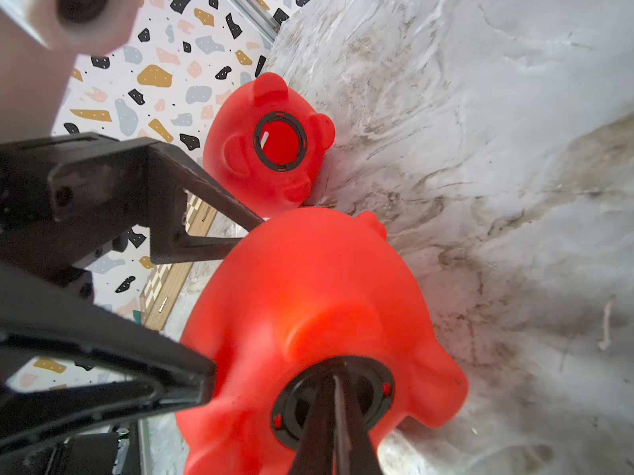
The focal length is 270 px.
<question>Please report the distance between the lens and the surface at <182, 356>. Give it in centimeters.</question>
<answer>Around 7.6 cm.</answer>
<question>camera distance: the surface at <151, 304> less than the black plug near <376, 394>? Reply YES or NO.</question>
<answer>NO.</answer>
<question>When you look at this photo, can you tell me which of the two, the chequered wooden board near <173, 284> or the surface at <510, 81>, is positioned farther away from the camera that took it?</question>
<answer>The chequered wooden board near <173, 284>.</answer>
